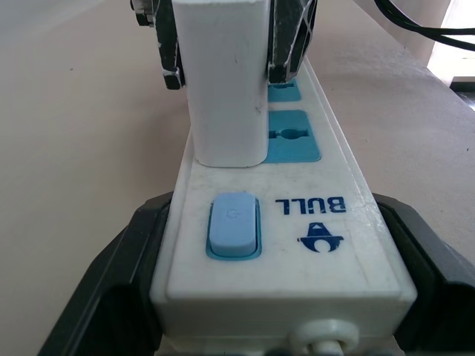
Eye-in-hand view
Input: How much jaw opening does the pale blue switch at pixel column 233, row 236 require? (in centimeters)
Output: I'd estimate 1.0 centimeters.
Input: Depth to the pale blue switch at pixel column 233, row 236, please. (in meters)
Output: I'd say 0.065 meters.
